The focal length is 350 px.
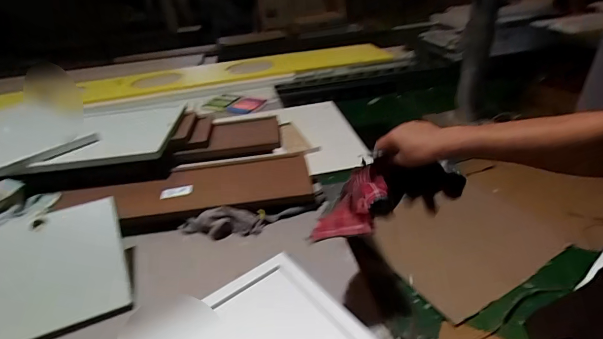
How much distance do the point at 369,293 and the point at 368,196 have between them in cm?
28.2

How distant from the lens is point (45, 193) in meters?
0.952

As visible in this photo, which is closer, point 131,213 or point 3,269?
point 3,269

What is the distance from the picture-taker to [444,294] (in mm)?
2387

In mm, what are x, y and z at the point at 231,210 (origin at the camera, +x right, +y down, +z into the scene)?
(-176, 102, 879)

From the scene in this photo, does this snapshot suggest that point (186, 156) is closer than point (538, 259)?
Yes

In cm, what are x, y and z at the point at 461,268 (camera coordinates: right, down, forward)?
(106.1, 65.9, 231.6)

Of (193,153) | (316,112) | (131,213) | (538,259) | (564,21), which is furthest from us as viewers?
(538,259)

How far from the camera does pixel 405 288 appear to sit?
1.561m

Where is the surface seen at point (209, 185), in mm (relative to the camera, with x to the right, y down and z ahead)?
(-267, 46, 1009)

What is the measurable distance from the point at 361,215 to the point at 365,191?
0.041m

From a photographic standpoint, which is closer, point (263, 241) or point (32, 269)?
point (32, 269)

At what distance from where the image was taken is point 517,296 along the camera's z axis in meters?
1.423

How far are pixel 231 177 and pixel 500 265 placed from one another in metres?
2.069

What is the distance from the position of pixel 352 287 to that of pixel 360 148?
1.740 feet

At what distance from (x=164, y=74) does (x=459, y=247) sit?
6.593ft

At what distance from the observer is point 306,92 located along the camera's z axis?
2.698 m

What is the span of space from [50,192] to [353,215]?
33.57 inches

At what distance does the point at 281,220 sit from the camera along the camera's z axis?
0.902 meters

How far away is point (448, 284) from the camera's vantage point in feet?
7.748

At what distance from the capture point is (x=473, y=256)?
227.4 centimetres

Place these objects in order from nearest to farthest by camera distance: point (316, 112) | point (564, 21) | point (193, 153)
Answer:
point (193, 153)
point (316, 112)
point (564, 21)

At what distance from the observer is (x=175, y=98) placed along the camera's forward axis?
1.481m
